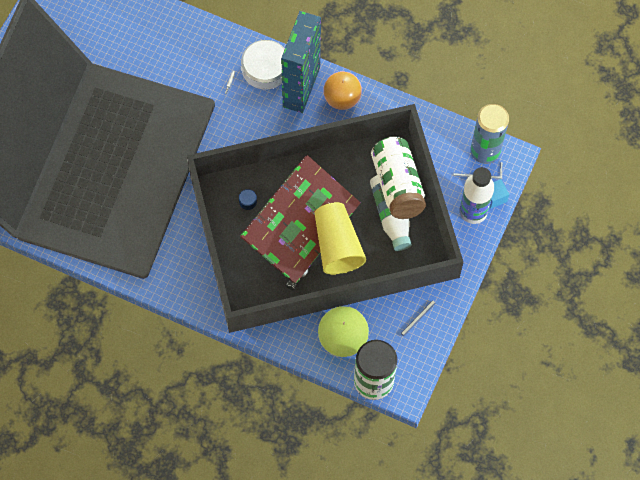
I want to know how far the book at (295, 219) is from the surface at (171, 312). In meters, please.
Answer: 0.26 metres.
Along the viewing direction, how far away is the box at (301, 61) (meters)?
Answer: 2.68 metres.
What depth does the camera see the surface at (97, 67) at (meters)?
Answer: 2.87 metres.
